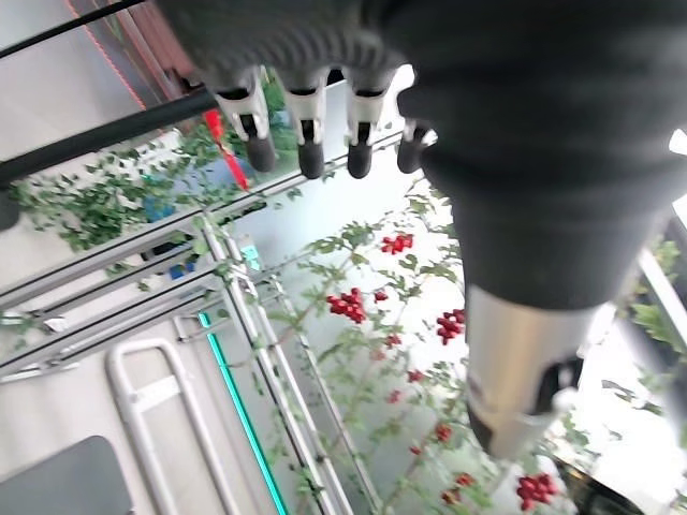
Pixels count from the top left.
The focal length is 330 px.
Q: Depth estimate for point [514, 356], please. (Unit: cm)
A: ~8.6 cm
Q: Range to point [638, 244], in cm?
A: ~7.5 cm
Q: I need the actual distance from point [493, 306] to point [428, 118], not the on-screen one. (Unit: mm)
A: ~44 mm
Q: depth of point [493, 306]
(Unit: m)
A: ~0.076 m
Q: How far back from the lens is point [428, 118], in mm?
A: ~72 mm
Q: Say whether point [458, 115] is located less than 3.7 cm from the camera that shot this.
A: No
